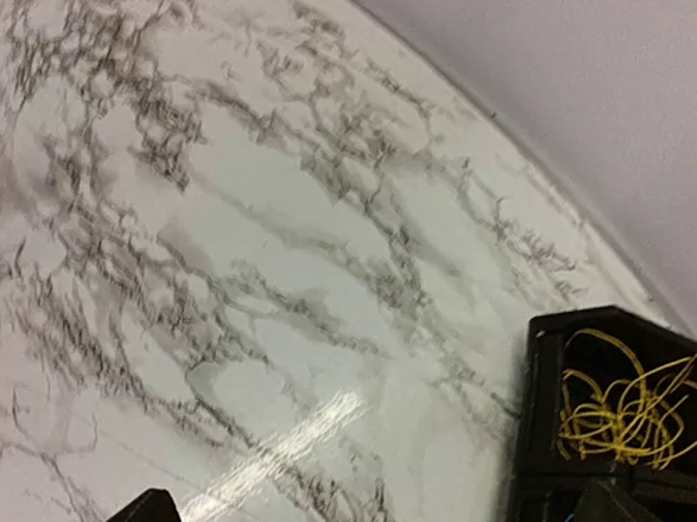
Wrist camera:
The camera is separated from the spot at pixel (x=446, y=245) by 39.2 cm.
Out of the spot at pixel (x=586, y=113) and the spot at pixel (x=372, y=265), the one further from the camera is the spot at pixel (x=586, y=113).
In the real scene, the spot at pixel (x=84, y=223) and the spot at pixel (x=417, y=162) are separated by 29.1 cm, point to point.
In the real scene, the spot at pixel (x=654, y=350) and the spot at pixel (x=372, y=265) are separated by 22.8 cm, point to point.
